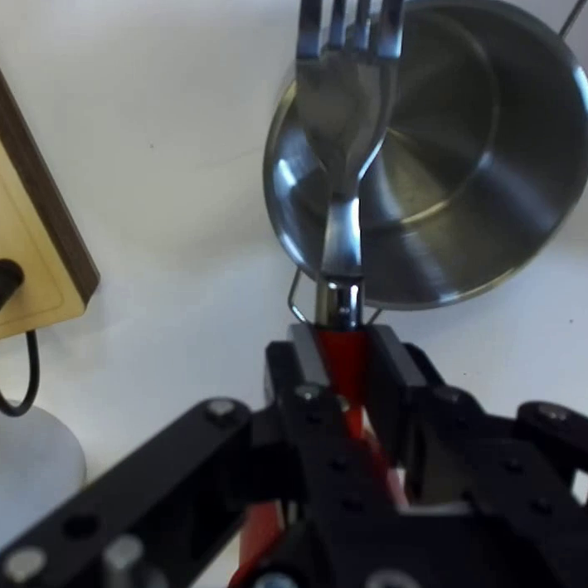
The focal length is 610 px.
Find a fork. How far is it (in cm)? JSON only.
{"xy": [346, 71], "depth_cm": 15.7}
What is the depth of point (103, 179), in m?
0.264
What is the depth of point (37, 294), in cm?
26.0
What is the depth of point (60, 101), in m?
0.251
